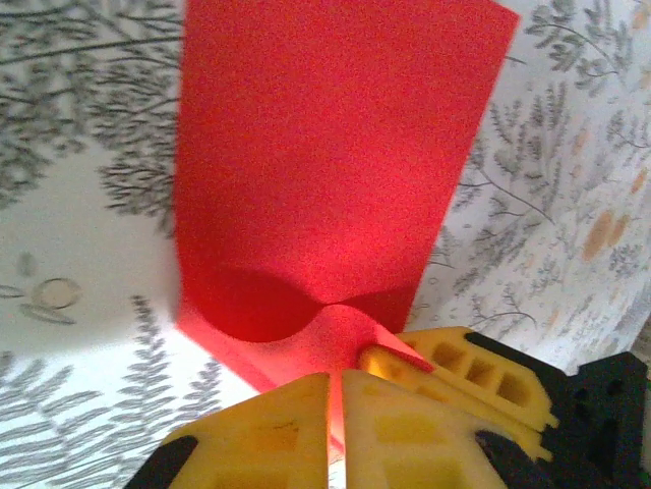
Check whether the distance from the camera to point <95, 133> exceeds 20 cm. no
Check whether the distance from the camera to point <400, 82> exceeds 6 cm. yes
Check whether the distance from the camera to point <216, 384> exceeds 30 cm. no
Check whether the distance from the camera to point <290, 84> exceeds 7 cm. yes
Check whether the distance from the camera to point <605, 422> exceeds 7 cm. yes
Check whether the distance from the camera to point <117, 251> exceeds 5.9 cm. yes
